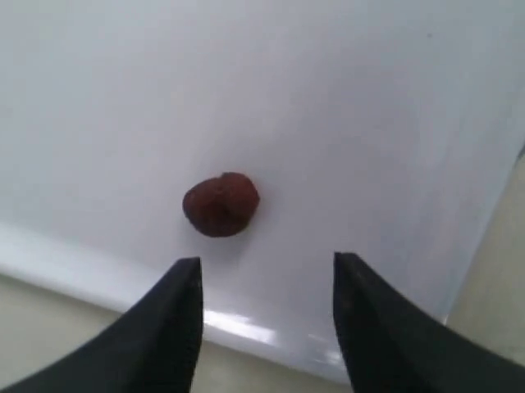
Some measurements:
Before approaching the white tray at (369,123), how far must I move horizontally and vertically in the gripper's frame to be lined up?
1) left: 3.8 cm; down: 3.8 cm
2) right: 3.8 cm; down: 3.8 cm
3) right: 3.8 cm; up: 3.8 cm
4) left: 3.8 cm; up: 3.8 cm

3)

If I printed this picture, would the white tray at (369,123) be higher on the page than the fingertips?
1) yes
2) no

1)

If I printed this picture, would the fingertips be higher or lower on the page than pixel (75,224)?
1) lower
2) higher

1)

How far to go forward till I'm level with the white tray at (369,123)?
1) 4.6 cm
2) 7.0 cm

1)

